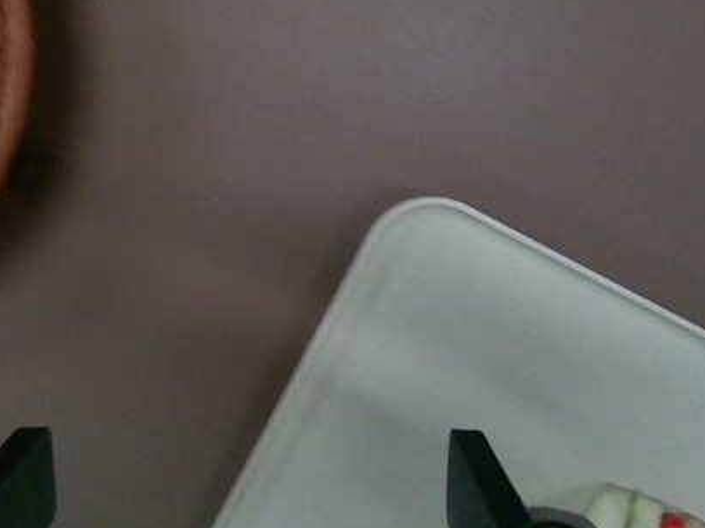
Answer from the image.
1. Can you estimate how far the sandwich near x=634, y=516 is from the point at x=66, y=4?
around 379 mm
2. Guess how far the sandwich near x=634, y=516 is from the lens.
around 338 mm
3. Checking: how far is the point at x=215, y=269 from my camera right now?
around 346 mm
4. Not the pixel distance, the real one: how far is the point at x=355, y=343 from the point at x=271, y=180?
around 92 mm
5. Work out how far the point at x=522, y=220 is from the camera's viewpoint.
around 322 mm
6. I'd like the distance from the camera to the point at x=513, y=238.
around 322 mm
